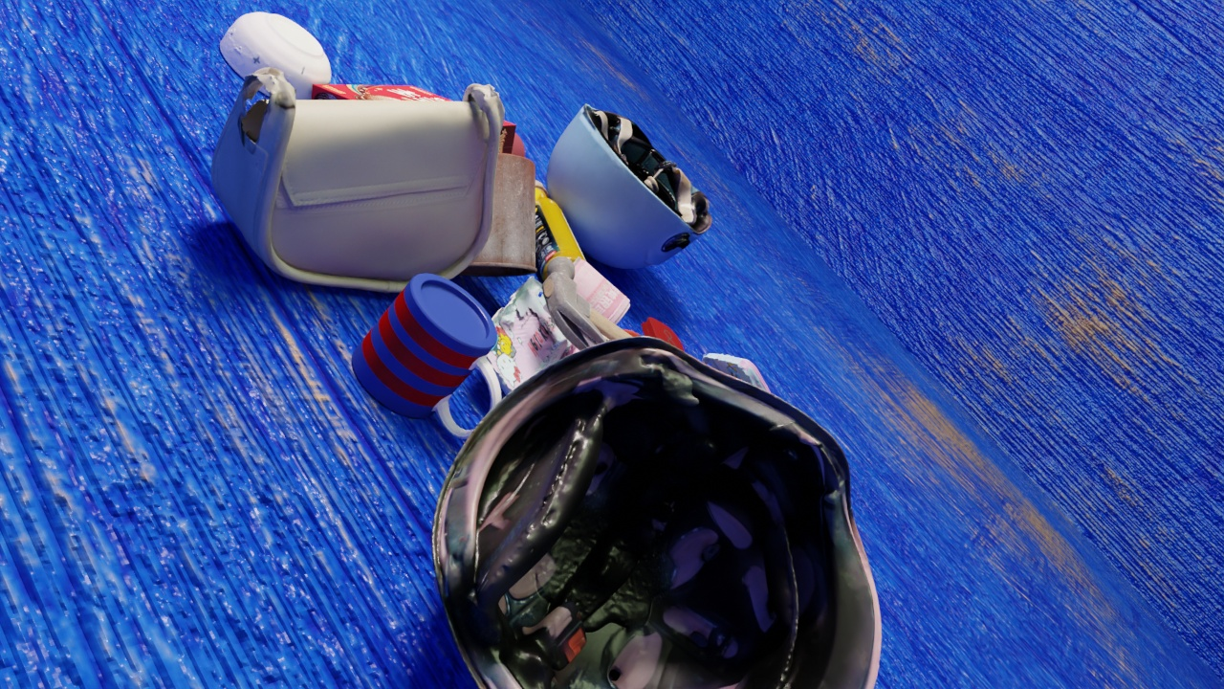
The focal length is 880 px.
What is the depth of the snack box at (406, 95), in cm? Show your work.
Opposite edges: (313, 84), (523, 144)
Real span ≈ 22.1 cm
Apparent span = √((523 − 313)² + (144 − 84)²) = 218 px
Depth = focal length × real span / apparent span = 880 × 22.1 / 218 = 89.2 cm
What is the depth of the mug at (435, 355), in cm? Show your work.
Opposite edges: (384, 311), (499, 401)
Real span ≈ 10.6 cm
Apparent span = √((499 − 384)² + (401 − 311)²) = 146 px
Depth = focal length × real span / apparent span = 880 × 10.6 / 146 = 63.9 cm
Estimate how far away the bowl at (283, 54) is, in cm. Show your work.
Opposite edges: (222, 37), (331, 79)
Real span ≈ 11.6 cm
Apparent span = √((331 − 222)² + (79 − 37)²) = 117 px
Depth = focal length × real span / apparent span = 880 × 11.6 / 117 = 87.2 cm
